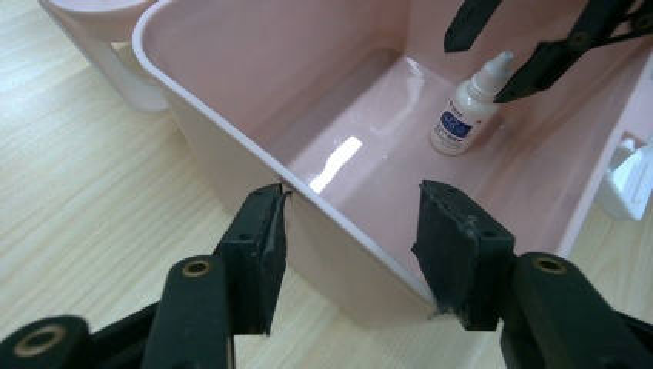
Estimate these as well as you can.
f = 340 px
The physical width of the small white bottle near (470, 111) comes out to 28 mm.
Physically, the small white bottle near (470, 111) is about 83 mm in length.
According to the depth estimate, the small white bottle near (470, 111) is 211 mm from the camera.
